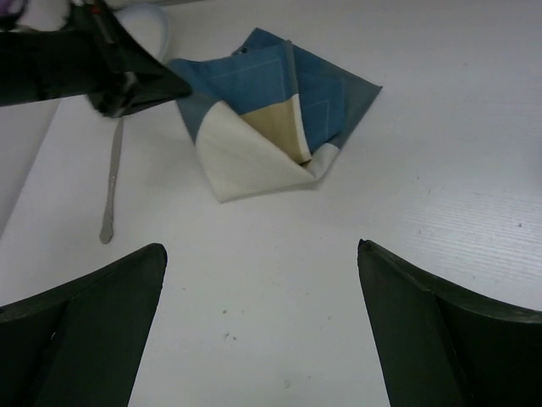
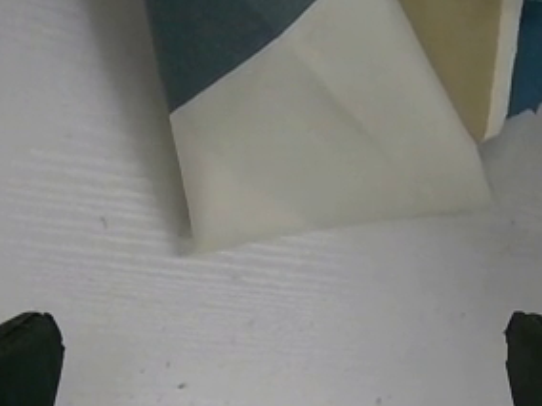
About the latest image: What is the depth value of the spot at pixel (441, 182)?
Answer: Roughly 12.1 inches from the viewpoint.
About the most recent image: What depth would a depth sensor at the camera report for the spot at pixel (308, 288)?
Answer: It's 12.4 inches away.
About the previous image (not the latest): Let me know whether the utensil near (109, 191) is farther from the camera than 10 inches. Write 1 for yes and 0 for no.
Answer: 1
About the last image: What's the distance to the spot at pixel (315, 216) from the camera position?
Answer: 11.7 inches from the camera.
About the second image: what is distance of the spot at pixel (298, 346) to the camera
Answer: About 12.5 inches from the camera.
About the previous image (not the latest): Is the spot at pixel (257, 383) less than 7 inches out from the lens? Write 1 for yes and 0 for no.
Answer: 0
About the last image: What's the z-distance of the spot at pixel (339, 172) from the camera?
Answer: Looks like 11.1 inches.
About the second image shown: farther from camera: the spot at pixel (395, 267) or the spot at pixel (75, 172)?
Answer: The spot at pixel (395, 267) is deeper.
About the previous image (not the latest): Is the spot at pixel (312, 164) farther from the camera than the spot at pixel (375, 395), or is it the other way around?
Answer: The spot at pixel (312, 164) lies farther out.
